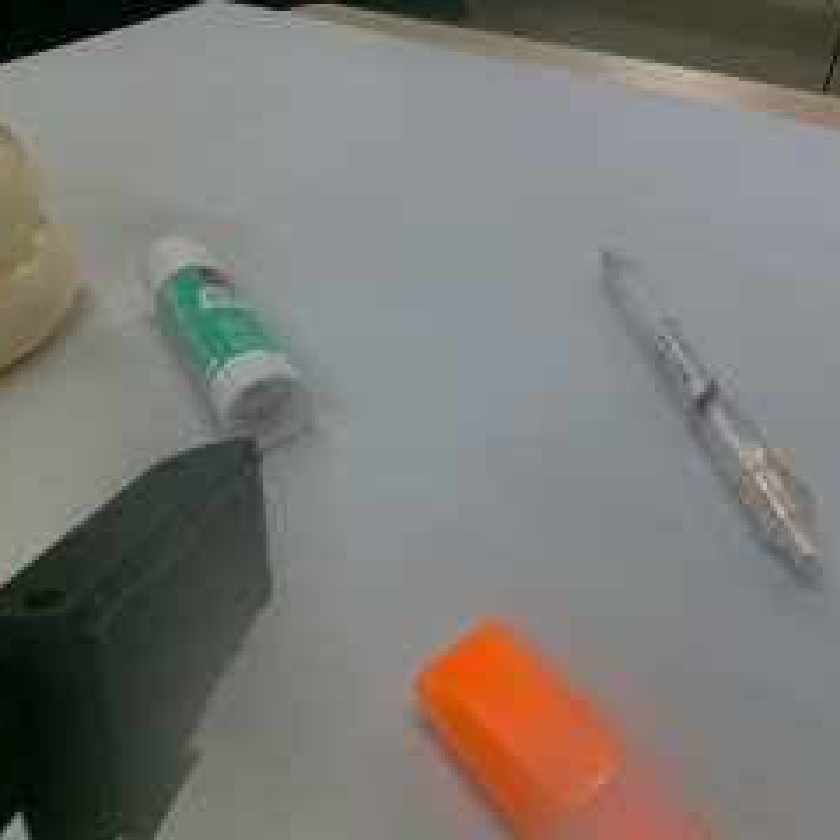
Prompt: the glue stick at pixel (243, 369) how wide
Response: Probably around 2.2 cm.

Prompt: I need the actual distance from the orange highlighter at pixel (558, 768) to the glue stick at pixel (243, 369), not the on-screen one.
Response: It's about 13.5 cm.

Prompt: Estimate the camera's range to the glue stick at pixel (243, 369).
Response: It's 20.9 cm away.

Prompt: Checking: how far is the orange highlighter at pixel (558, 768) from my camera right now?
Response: Approximately 13.5 cm.

